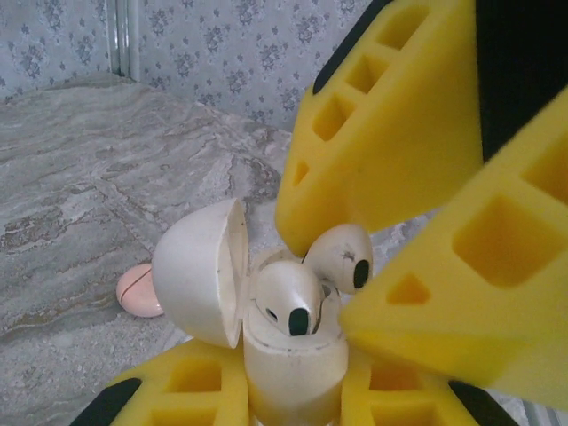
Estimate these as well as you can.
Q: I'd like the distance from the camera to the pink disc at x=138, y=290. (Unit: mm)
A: 280 millimetres
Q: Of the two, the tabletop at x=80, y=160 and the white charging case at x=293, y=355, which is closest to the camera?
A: the white charging case
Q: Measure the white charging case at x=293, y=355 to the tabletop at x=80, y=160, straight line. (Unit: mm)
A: 458 millimetres
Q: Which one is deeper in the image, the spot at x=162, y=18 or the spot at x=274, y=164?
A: the spot at x=162, y=18
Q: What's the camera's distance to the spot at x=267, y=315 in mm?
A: 62 millimetres
